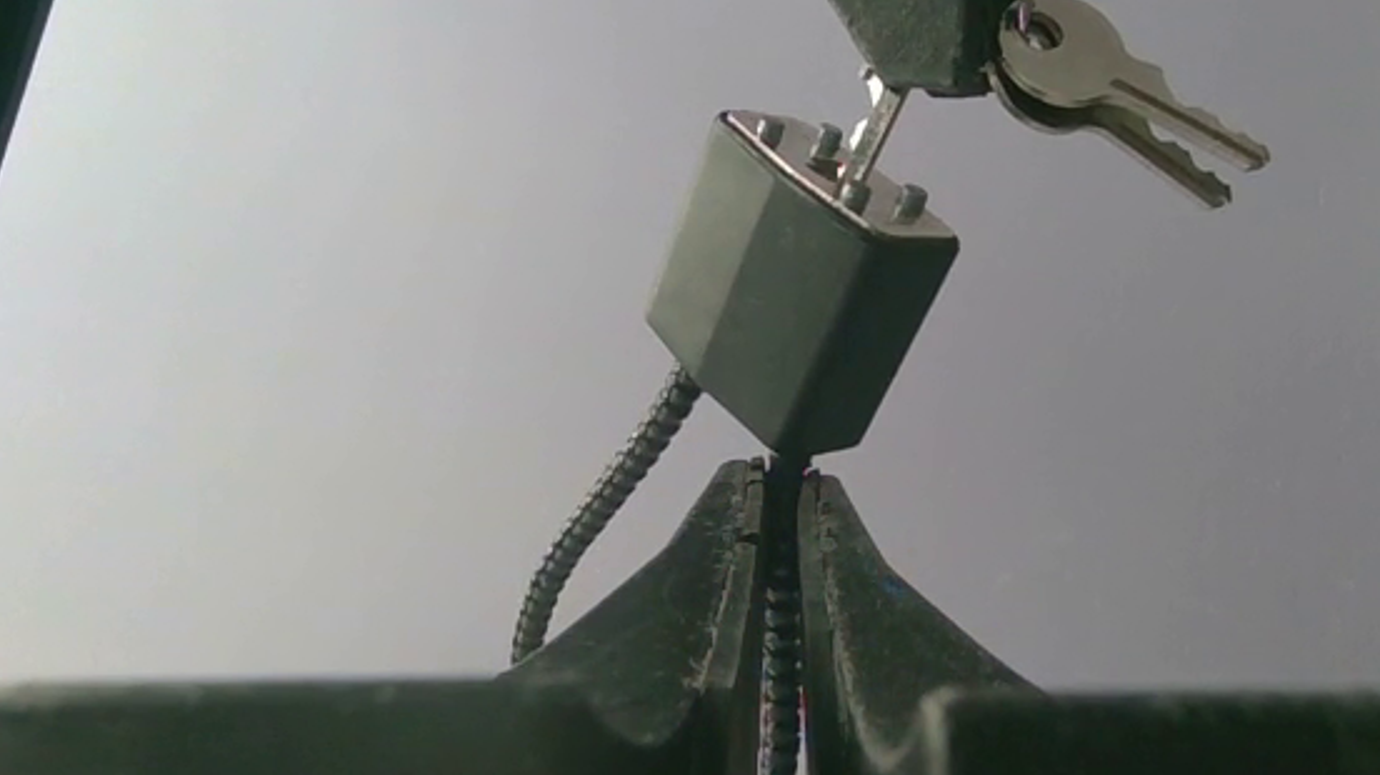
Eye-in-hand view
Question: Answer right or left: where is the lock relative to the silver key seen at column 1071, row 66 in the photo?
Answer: Left.

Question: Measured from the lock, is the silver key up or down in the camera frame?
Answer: Up.

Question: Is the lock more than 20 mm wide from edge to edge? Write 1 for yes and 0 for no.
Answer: 1

